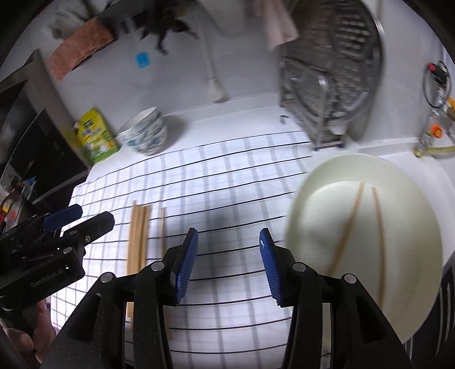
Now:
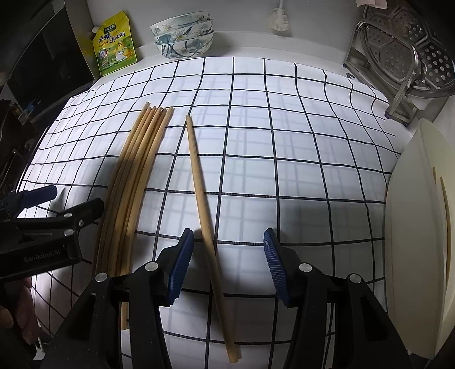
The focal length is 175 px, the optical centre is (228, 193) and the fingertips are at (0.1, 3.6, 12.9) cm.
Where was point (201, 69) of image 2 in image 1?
[162, 166]
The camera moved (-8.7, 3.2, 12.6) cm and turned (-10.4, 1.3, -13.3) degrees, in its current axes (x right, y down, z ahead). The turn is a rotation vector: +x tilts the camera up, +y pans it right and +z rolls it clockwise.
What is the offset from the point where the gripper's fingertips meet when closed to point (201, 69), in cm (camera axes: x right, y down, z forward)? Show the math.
In image 1: (162, 166)
Lens distortion: too large to triangulate
Depth ≈ 21.8 cm
Right of the camera ≈ -4.1 cm
Down from the camera ≈ -19.1 cm
From the fingertips = (right, down, depth) - fingertips = (-4.1, -19.1, 21.8) - (0.1, 3.6, 12.9) = (-4.2, -22.7, 8.9) cm
Would closing now pinch that exact spot? no
